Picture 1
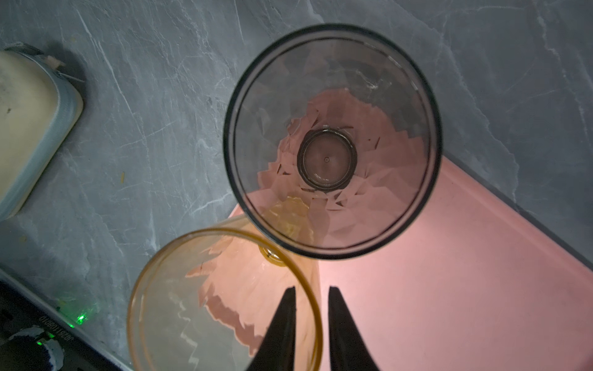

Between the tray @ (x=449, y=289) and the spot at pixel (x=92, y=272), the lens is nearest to the tray @ (x=449, y=289).
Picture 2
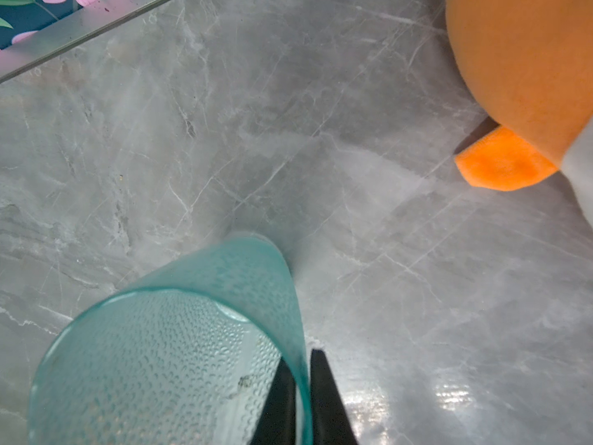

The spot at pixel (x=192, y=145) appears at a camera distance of 196 mm.
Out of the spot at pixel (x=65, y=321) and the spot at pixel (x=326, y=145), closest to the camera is the spot at pixel (x=326, y=145).
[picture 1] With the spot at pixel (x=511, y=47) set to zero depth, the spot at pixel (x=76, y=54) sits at 50 mm.
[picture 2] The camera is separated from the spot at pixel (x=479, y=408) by 180 mm.
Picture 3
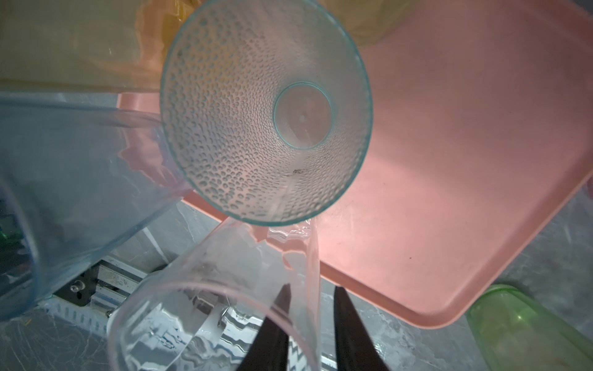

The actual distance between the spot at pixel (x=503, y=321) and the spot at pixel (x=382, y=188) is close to 152 mm.
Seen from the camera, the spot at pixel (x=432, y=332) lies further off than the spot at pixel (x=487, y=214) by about 43 mm.
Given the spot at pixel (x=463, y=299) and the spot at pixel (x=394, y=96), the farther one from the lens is the spot at pixel (x=463, y=299).
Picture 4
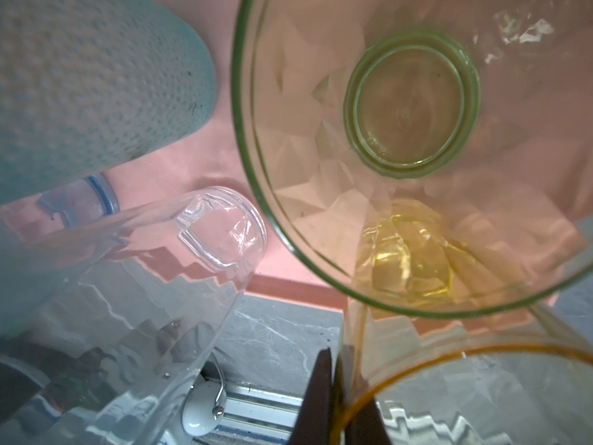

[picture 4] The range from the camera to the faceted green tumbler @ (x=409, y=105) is 120 mm.
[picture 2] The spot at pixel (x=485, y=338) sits 174 mm from the camera.
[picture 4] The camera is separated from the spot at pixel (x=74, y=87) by 74 mm.
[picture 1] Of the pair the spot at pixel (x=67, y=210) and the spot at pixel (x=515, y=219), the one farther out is the spot at pixel (x=67, y=210).
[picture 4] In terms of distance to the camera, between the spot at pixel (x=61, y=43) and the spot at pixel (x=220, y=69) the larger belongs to the spot at pixel (x=220, y=69).
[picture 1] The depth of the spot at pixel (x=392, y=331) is 221 mm.
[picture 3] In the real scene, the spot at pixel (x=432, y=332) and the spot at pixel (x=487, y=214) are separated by 139 mm, point to point.
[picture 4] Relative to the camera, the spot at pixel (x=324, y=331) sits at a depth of 193 mm.
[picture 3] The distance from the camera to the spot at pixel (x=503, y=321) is 184 mm.
